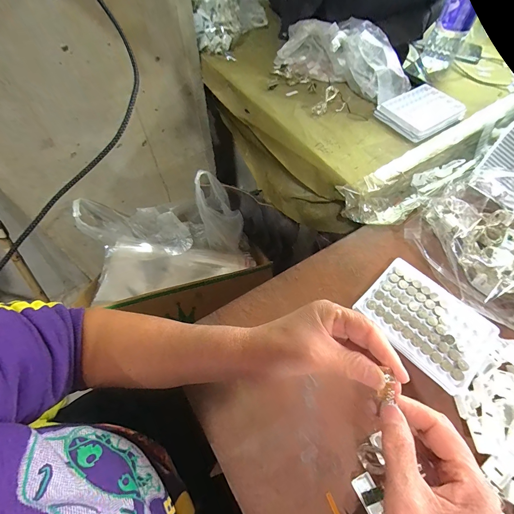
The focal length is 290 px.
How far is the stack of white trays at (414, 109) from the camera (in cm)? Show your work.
Edge pixels: (374, 115), (465, 108)
Real size ≈ 16.1 cm
Apparent size = sqrt((465 - 374)^2 + (115 - 108)^2) = 91 px
Depth = focal length * real size / apparent size = 290 * 16.1 / 91 = 51.3 cm
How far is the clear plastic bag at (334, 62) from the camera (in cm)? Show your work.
Edge pixels: (282, 45), (410, 88)
Real size ≈ 25.3 cm
Apparent size = sqrt((410 - 282)^2 + (88 - 45)^2) = 135 px
Depth = focal length * real size / apparent size = 290 * 25.3 / 135 = 54.3 cm
